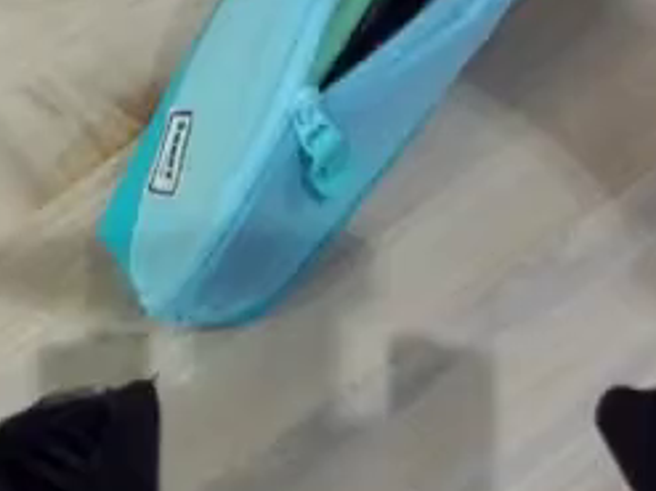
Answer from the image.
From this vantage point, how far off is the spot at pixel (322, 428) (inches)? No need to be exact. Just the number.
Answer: 16
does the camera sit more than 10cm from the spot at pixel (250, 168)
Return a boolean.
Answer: true
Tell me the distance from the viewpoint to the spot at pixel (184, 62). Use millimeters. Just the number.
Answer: 384
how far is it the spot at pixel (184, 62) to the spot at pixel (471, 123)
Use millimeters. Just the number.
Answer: 128
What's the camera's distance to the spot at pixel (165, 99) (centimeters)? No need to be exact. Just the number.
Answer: 38
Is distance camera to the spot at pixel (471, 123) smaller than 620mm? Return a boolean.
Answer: true
